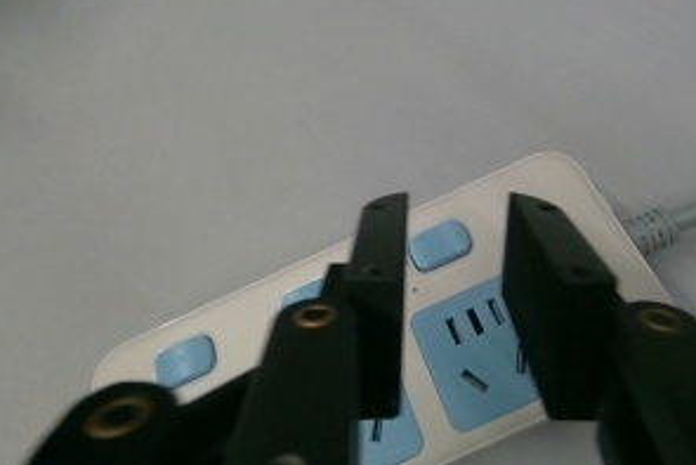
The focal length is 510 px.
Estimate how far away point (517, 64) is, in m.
0.208
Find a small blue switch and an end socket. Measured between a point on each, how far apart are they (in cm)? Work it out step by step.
Small blue switch: at (440, 244), depth ≈ 15.2 cm
End socket: at (482, 367), depth ≈ 13.5 cm
Offset in the image plane ≈ 3.2 cm
Depth offset = 15.2 - 13.5 = 1.7 cm
Straight-line distance = √(offset in the image plane² + depth offset²) = √(3.2² + 1.7²) = 3.6 cm
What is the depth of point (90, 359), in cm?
19.3
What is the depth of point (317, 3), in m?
0.248
